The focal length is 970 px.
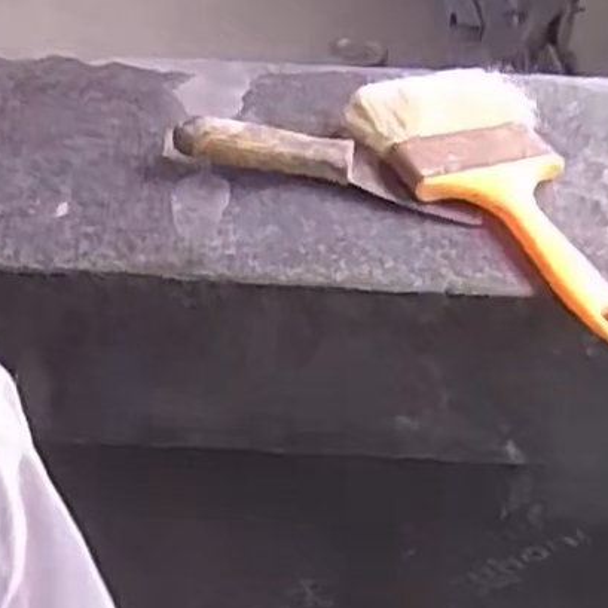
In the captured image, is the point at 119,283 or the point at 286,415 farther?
the point at 286,415

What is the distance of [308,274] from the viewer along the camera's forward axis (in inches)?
20.18

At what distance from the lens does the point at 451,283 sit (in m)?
0.514

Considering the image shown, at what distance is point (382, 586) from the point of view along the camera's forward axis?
80.0cm

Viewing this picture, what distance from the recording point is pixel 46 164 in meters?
0.580

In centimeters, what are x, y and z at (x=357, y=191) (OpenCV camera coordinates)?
(3.1, -6.6, 56.4)

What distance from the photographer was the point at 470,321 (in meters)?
0.510

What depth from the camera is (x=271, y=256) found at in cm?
52.2

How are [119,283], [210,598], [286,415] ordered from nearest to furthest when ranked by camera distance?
[119,283] → [286,415] → [210,598]

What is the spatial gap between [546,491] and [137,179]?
375 mm

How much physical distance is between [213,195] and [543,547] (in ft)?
1.328

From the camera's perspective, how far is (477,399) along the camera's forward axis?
55.6cm

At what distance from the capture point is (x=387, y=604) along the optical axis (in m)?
0.811

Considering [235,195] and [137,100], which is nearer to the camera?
[235,195]

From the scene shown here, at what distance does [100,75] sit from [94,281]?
8.00 inches

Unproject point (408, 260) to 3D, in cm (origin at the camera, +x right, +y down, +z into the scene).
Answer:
(5.6, -2.3, 52.5)

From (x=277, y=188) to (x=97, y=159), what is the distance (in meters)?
0.110

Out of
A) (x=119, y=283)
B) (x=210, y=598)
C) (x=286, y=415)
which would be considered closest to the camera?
(x=119, y=283)

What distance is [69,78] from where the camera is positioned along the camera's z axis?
65.8 cm

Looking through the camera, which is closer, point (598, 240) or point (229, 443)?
point (598, 240)

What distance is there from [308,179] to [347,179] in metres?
0.023

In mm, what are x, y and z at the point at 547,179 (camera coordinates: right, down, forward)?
(143, -73, 568)

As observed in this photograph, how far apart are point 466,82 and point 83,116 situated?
0.241 m
